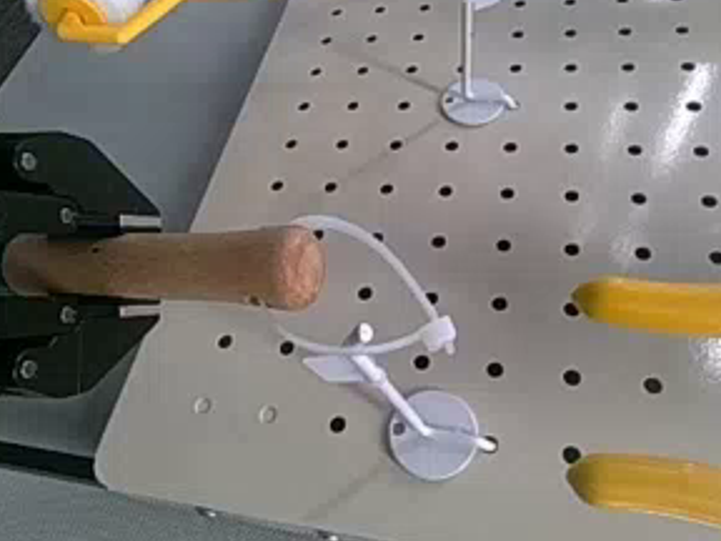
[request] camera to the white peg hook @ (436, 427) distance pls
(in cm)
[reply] 20.0 centimetres
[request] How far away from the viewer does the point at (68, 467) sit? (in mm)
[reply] 229 millimetres
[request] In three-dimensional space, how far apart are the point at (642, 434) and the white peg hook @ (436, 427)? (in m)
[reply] 0.073 metres
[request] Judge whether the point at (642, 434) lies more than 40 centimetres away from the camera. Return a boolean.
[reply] false
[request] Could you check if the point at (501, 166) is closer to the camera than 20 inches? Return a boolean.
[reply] true
